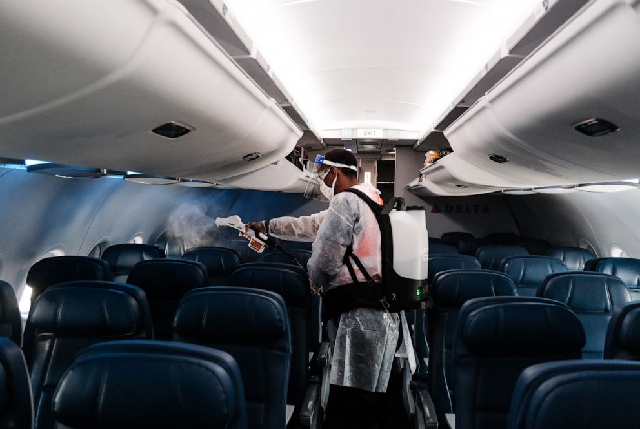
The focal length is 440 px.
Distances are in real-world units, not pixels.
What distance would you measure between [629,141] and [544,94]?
0.59m

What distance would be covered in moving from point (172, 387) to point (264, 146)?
282cm

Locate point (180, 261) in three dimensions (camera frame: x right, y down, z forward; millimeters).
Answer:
(-1101, 374, 3463)

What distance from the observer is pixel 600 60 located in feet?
5.16

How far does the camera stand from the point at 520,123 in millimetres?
2580

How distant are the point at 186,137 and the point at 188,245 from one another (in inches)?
282

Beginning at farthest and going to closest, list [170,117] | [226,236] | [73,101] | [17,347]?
[226,236]
[170,117]
[73,101]
[17,347]

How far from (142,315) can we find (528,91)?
2299 mm

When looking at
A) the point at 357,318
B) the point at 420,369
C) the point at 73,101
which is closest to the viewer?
the point at 73,101

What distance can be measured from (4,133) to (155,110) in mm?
650

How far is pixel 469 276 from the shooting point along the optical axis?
10.4 ft

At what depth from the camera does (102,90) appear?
5.65ft

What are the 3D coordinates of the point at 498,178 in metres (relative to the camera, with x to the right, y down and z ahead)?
(2.01, -0.40, 4.96)

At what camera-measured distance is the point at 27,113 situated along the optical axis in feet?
5.70

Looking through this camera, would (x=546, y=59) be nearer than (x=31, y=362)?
Yes

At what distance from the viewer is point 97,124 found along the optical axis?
82.5 inches

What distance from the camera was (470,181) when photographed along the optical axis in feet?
18.8

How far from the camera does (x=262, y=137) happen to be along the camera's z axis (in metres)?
3.55

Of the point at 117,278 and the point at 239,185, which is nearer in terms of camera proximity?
the point at 117,278

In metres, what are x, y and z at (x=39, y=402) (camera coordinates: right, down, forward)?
(-1.45, 0.97, 2.27)

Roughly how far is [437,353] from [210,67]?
92.6 inches

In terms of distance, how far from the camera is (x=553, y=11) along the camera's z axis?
2.59 m

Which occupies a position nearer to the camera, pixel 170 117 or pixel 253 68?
pixel 170 117
